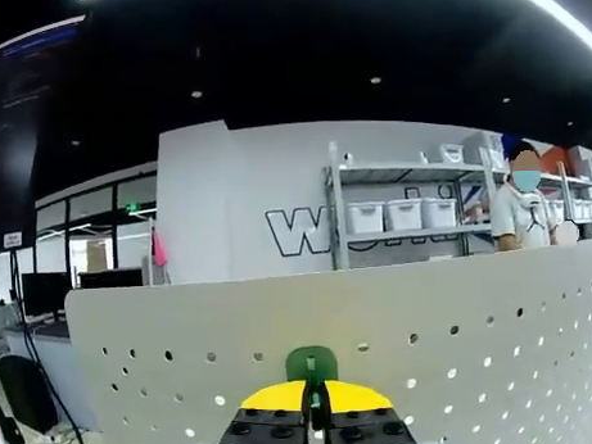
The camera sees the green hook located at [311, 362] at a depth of 0.115 m.
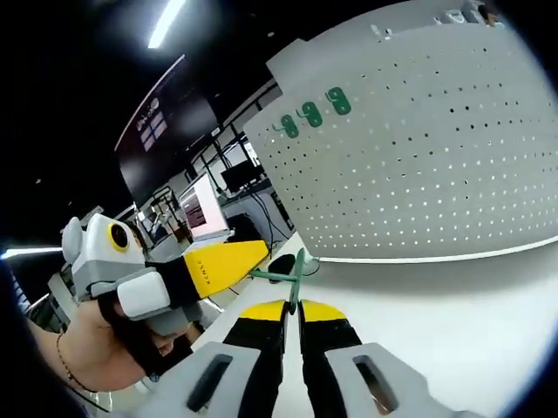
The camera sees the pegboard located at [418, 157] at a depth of 0.204 m.
